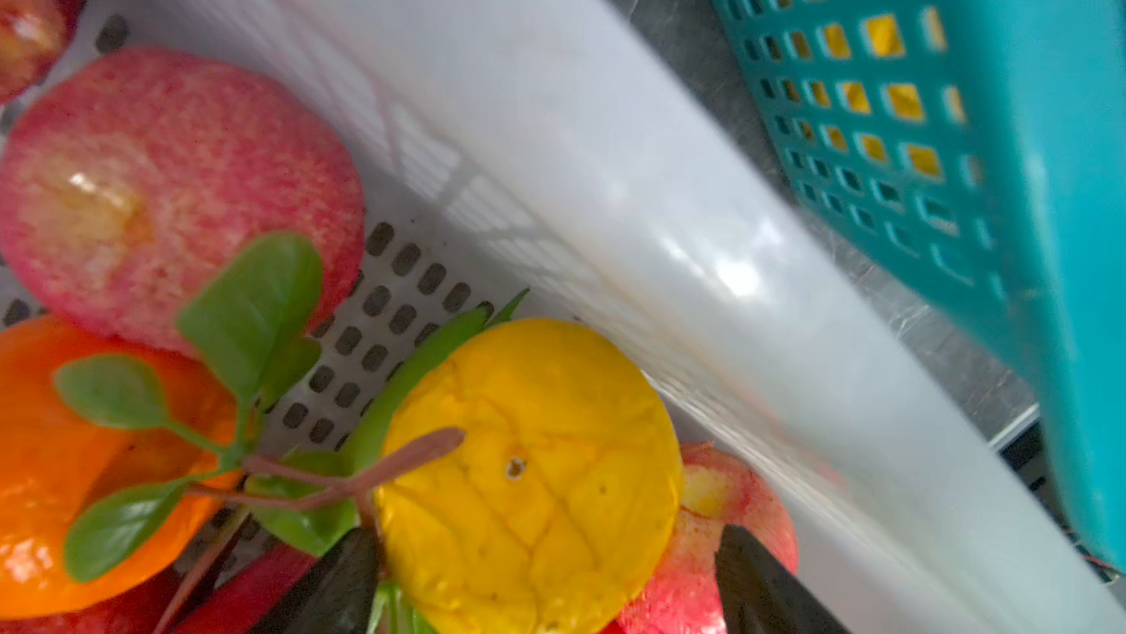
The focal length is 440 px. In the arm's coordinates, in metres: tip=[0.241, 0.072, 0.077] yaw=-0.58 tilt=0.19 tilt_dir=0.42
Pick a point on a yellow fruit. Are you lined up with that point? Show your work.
Yellow fruit: at (531, 486)
Where the gripper would land: (542, 551)
Error right in the picture ≈ -0.003 m
Error up in the picture ≈ 0.022 m
Picture right, in the arm's axes = (cos(yaw), sin(yaw)) = (cos(-0.58), sin(-0.58)) = (0.836, -0.548)
Picture up, in the arm's axes = (-sin(yaw), cos(yaw)) = (0.548, 0.836)
Move = error right × picture right + error up × picture up = -0.003 × (0.836, -0.548) + 0.022 × (0.548, 0.836) = (0.010, 0.020) m
Goal = tip + move = (0.241, 0.072) + (0.010, 0.020) = (0.251, 0.092) m
Distance to move = √(0.010² + 0.020²) = 0.022 m
Lined up (within 0.02 m)? 0.022 ≥ 0.02, so no
